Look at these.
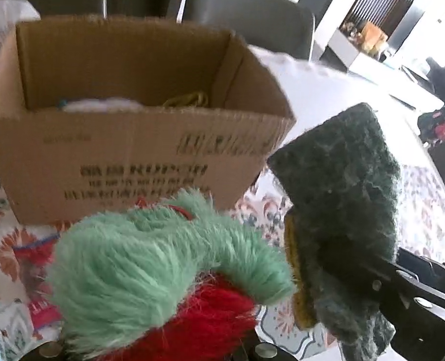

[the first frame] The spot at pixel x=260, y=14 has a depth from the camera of 0.656 meters.
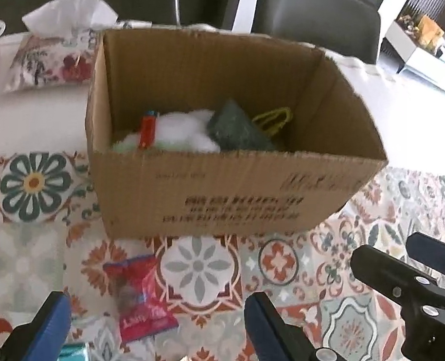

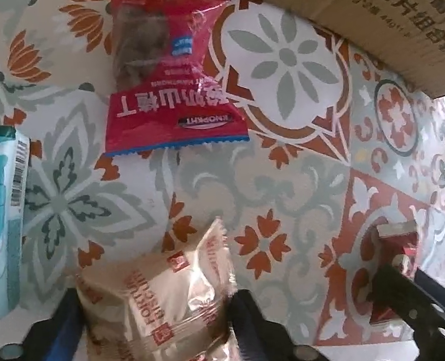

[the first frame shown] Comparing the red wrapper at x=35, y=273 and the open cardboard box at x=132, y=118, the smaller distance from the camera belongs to the open cardboard box.
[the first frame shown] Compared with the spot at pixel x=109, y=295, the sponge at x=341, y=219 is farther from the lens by 0.080 meters.
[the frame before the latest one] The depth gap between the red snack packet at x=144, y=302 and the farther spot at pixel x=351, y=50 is 0.426 meters.
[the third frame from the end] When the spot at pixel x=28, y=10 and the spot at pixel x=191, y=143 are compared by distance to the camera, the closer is the spot at pixel x=191, y=143.
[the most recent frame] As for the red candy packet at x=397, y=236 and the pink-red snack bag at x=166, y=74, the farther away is the red candy packet.
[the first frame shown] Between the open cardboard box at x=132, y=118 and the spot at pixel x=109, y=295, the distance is 0.142 meters.
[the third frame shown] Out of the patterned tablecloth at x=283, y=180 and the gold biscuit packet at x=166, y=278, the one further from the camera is the patterned tablecloth.
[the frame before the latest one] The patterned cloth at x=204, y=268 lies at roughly 0.301 meters from the camera.
